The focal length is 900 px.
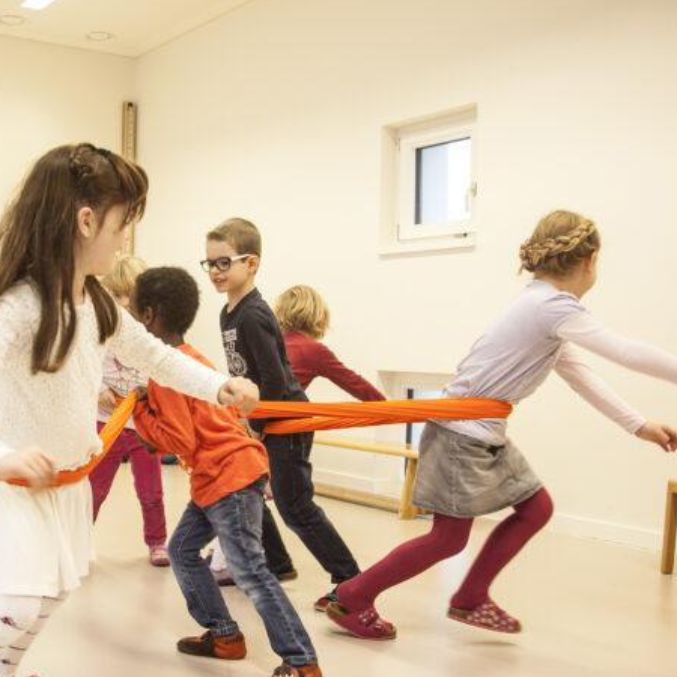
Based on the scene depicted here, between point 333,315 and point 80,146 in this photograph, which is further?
point 333,315

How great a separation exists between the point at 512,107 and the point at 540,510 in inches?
116

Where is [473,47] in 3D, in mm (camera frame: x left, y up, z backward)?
(-789, 1707, -5367)

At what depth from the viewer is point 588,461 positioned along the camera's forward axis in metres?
4.67

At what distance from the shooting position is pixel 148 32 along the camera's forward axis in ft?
27.0

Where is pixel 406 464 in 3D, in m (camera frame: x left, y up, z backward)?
(-0.40, -0.73, -5.22)

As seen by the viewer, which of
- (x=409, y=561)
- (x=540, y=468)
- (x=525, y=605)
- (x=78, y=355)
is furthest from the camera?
(x=540, y=468)

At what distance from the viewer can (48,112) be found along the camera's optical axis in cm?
855

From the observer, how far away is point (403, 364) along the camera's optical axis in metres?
5.75

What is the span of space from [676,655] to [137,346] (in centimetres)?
196

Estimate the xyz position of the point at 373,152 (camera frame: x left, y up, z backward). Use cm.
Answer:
(-23, 124, -606)

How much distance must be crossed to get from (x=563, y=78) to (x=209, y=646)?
11.6 feet

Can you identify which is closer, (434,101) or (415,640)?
(415,640)

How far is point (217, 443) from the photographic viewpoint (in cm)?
257

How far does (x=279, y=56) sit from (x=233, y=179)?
1.05 metres

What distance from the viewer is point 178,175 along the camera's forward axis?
8172 millimetres

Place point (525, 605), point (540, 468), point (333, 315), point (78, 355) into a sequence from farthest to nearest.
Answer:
point (333, 315) → point (540, 468) → point (525, 605) → point (78, 355)

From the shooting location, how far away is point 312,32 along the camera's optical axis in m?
6.61

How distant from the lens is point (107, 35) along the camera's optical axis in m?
8.31

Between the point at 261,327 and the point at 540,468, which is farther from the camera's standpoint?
the point at 540,468

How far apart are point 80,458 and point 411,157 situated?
171 inches

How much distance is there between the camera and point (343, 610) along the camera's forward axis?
9.61ft

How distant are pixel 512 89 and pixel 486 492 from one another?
3.09m
